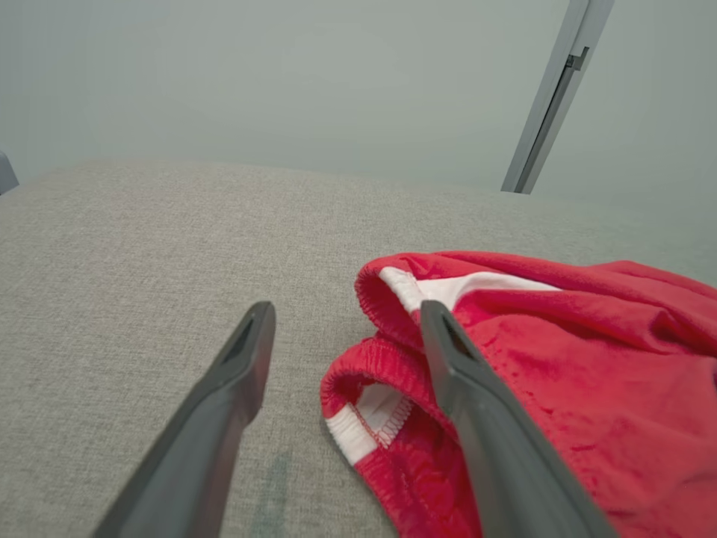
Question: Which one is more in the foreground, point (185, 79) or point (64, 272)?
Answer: Point (64, 272), by the look of it.

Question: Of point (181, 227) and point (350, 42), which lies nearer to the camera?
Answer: Pretty sure it's point (181, 227).

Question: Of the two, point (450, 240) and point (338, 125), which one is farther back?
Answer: Point (338, 125) lies farther out.

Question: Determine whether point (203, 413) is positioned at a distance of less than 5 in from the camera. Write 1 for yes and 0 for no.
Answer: 1

